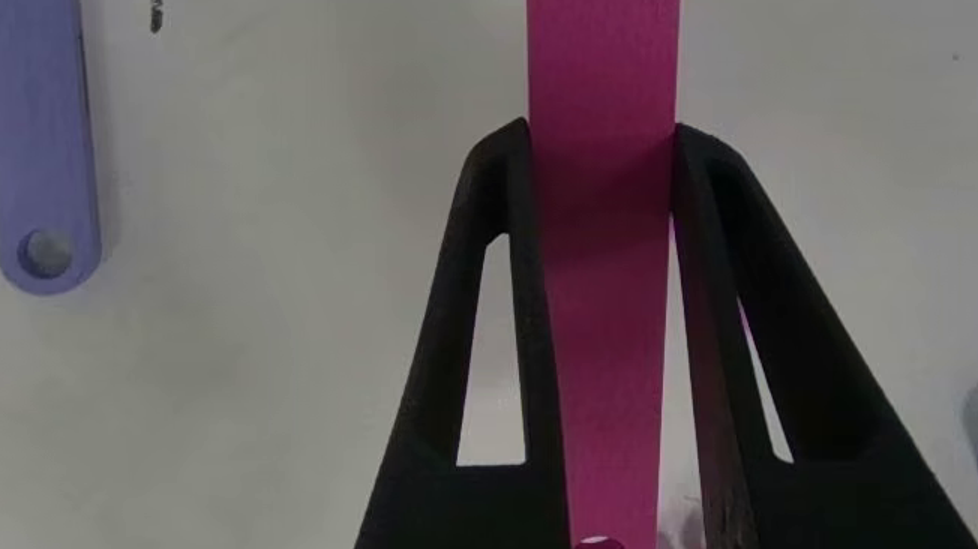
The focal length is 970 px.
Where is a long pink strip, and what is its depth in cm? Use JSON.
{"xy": [602, 12], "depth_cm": 11.9}
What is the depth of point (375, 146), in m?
0.205
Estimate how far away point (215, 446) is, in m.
0.201
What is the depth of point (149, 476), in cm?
19.9
